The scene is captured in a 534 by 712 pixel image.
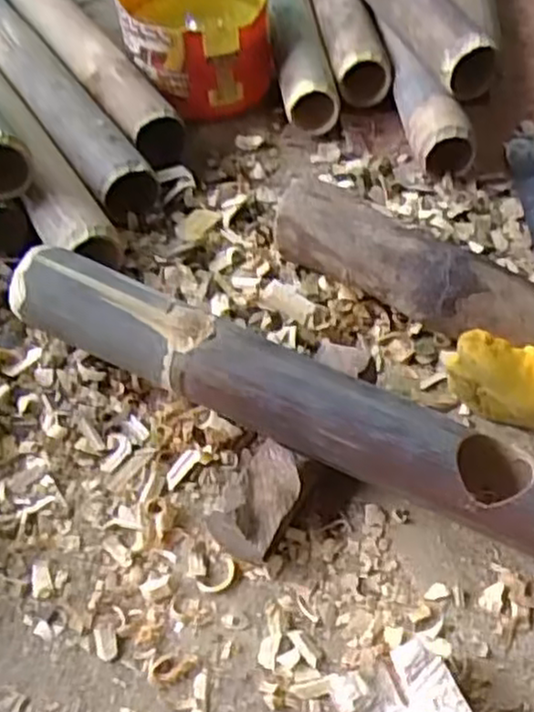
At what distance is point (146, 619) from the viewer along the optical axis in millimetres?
448

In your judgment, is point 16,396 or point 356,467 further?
point 16,396

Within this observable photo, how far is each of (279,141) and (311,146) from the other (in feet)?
0.11

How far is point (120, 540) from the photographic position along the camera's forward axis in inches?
18.88

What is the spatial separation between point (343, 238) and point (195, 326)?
0.14m

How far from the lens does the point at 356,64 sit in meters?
0.73

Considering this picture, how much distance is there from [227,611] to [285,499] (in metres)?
0.08

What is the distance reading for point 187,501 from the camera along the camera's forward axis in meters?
0.50

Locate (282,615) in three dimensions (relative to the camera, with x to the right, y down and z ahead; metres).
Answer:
(0.010, 0.161, 0.443)

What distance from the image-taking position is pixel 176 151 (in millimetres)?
706

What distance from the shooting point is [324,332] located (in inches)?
22.12

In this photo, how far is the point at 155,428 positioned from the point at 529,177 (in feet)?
1.37

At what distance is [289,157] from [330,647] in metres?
0.47

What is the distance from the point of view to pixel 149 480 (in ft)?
1.64

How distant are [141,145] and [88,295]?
0.817 feet

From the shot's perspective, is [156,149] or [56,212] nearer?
[56,212]

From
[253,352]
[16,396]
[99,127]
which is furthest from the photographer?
[99,127]

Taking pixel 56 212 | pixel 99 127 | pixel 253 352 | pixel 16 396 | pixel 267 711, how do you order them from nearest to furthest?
1. pixel 267 711
2. pixel 253 352
3. pixel 16 396
4. pixel 56 212
5. pixel 99 127

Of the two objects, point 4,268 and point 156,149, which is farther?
point 156,149

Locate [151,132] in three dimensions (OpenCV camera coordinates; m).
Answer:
(-0.102, -0.200, 0.693)

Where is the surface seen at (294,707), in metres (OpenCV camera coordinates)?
(0.016, 0.205, 0.412)

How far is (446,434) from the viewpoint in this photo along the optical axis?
1.431ft

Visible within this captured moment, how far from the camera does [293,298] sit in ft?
1.88
